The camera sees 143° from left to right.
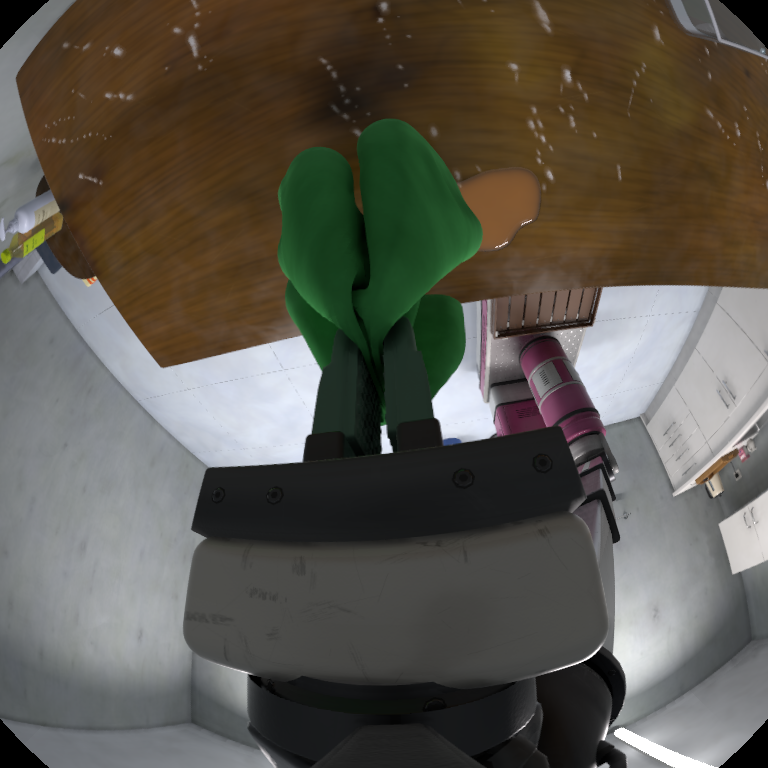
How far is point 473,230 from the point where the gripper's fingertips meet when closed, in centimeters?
9.9

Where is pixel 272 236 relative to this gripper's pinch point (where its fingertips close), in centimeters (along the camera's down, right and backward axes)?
(-12.6, -10.3, -12.1)

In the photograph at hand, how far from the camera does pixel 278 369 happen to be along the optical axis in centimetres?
176.3

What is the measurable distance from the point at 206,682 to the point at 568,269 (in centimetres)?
339.8

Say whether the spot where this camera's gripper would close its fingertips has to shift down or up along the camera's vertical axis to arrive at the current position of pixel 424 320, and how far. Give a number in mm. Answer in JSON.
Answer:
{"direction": "up", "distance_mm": 32}

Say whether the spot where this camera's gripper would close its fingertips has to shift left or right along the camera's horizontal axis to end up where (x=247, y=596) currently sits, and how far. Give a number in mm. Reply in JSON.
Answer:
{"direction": "left", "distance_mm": 27}

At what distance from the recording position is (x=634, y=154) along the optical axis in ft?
0.553

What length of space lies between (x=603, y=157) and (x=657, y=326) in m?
2.172

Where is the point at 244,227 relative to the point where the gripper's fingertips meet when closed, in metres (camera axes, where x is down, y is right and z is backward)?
(-0.134, -0.129, -0.111)

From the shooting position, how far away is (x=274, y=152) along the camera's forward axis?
0.634 ft

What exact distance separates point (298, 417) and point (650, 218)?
2.147m

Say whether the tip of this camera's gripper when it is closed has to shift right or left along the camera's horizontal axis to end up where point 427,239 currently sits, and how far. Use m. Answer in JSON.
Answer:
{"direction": "right", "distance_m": 0.018}

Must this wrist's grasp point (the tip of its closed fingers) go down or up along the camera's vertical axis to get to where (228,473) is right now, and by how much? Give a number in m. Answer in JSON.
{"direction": "down", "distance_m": 0.036}

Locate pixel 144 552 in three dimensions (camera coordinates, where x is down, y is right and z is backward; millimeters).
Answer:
(1329, -1889, -1640)

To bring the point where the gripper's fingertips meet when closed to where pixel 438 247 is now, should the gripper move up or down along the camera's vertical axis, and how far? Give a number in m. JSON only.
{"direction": "up", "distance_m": 0.044}

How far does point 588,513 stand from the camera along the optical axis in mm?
290

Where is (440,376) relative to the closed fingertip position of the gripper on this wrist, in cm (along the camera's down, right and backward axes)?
(0.8, 3.5, -5.0)

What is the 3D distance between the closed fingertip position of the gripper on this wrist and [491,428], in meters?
2.347

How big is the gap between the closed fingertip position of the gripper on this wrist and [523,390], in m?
1.496

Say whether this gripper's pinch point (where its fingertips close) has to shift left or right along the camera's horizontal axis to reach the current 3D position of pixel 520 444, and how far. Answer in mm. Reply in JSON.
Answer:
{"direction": "right", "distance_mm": 32}
